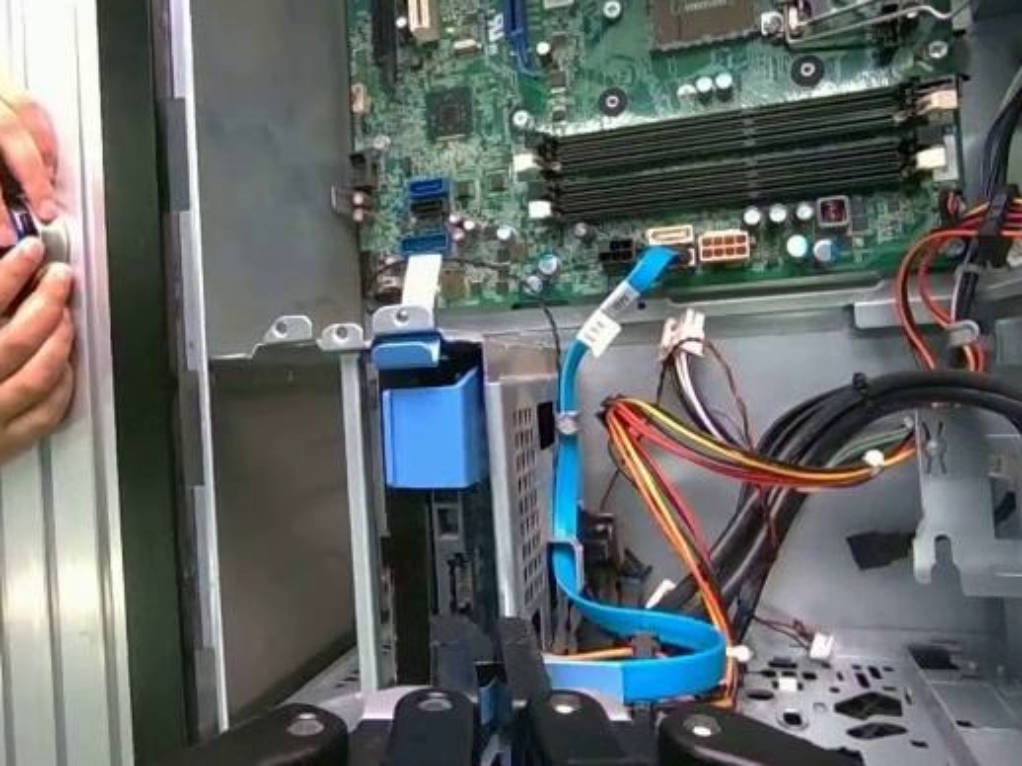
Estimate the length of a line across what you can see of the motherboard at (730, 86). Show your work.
True size ≈ 24.1 cm
Edges: (352, 86), (955, 86)
Size in pixels = 955 − 352 = 603 px
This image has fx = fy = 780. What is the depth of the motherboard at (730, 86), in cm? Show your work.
Distance = focal length × true size ÷ size in pixels = 780 × 24.1 ÷ 603 = 31.2 cm
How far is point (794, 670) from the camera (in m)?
0.297
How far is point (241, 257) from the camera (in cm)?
28.3
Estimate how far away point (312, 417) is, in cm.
32.0
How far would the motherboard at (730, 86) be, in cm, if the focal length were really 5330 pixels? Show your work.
Distance = focal length × true size ÷ size in pixels = 5330 × 24.1 ÷ 603 = 213.0 cm
